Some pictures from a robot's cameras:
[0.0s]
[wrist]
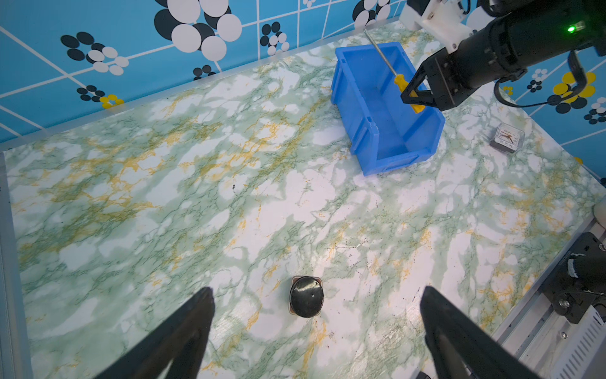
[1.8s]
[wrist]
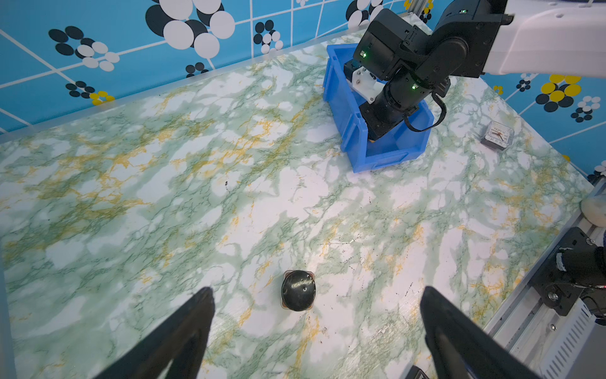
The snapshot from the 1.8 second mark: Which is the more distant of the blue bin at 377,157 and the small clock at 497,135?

The small clock.

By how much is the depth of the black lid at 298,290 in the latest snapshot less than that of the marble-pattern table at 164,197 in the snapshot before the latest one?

12.7 centimeters.

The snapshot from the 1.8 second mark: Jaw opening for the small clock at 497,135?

About 6.4 centimeters.

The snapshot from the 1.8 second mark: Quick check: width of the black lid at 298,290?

About 4.4 centimeters.

